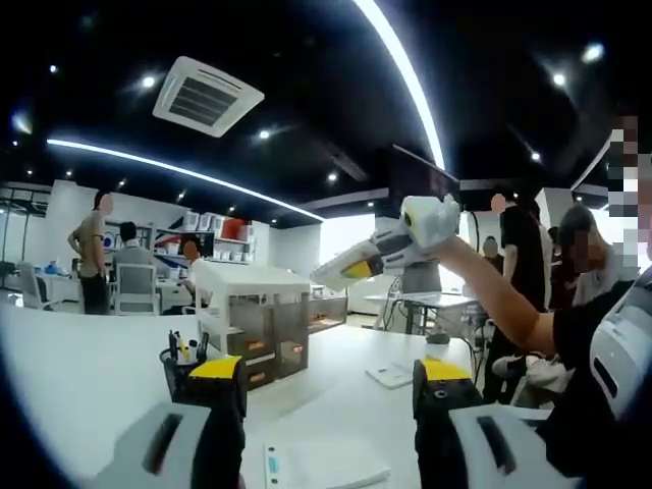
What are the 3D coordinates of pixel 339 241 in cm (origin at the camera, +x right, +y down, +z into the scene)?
(25.2, -41.9, 547.9)

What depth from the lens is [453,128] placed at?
2.082 m

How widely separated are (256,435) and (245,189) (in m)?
4.230

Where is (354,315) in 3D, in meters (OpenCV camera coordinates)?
(0.558, 1.313, 4.842)

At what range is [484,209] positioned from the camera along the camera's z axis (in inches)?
152.40

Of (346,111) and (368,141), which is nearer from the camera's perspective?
(346,111)

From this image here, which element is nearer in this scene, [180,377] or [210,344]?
[180,377]

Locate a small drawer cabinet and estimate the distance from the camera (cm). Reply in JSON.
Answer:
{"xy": [266, 328], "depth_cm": 39.1}

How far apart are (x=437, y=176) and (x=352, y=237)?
4.351m

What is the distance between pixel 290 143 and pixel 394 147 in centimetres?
254.1

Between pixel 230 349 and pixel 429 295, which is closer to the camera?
pixel 230 349

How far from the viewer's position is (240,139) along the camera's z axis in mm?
2638

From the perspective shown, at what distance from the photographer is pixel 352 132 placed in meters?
2.628

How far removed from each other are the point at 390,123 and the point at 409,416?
2959 mm

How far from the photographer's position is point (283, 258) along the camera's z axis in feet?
19.855

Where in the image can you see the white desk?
(82, 367)

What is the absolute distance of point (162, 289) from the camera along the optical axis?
195.9cm

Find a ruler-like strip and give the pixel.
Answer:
(272, 466)

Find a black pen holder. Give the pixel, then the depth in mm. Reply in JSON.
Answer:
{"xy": [181, 369], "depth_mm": 240}

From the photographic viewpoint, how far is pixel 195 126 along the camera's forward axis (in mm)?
1611

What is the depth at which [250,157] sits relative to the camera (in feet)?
10.377
